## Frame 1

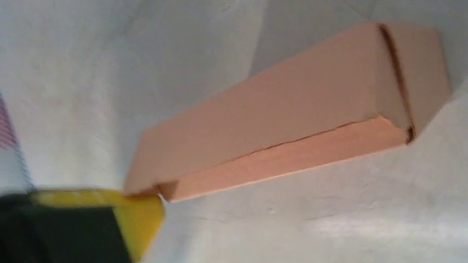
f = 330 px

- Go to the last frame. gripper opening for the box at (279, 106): 4.4 centimeters
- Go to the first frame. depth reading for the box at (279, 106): 12.8 centimeters
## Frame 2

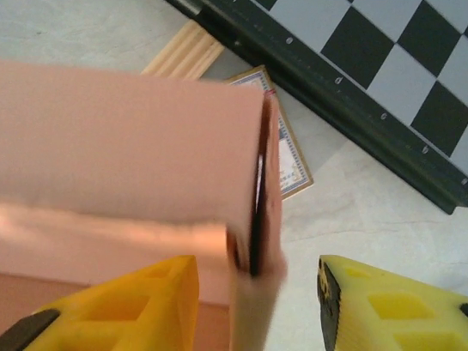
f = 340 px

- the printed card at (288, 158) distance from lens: 22.7 centimeters
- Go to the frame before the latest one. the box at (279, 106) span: 18.1 centimeters
